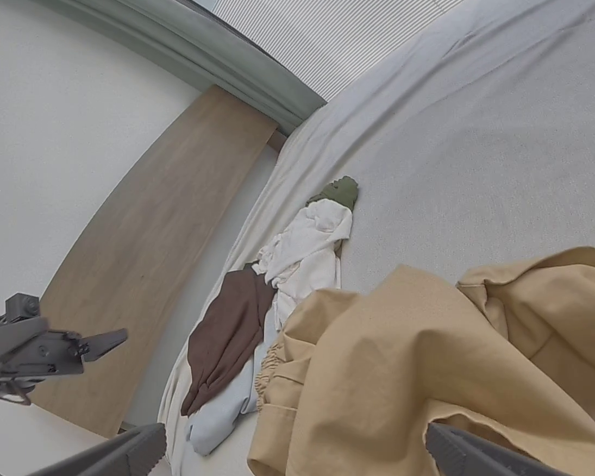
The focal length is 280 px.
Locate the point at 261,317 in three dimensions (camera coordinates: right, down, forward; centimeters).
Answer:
(-6.2, 13.3, 46.1)

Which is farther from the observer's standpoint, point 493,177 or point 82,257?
point 82,257

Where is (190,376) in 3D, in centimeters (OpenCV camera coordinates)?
(-27.8, 34.9, 63.9)

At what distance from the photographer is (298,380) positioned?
0.205 metres

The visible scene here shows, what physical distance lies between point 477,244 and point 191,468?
23.10 inches

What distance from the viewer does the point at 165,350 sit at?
836 mm

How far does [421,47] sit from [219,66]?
882 millimetres

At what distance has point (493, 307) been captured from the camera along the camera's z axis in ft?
0.464

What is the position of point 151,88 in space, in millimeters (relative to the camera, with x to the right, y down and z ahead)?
(-679, -731, 1199)

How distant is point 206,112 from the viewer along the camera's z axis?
1230 mm

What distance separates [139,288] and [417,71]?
998 mm

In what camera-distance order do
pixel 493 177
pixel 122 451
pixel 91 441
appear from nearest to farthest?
pixel 122 451 → pixel 493 177 → pixel 91 441

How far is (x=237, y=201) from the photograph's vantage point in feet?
4.037

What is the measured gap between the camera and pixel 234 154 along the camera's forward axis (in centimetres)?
122.3

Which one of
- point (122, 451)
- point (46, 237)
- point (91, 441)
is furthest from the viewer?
point (46, 237)

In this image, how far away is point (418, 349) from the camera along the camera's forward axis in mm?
129

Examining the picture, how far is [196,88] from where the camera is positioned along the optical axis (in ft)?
4.425

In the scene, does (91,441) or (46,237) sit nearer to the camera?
(91,441)

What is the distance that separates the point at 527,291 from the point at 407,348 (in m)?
0.080

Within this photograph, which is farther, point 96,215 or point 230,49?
point 230,49

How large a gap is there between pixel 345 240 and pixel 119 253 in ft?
2.526

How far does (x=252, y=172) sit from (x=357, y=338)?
1.268 meters

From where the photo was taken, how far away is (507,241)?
225 mm
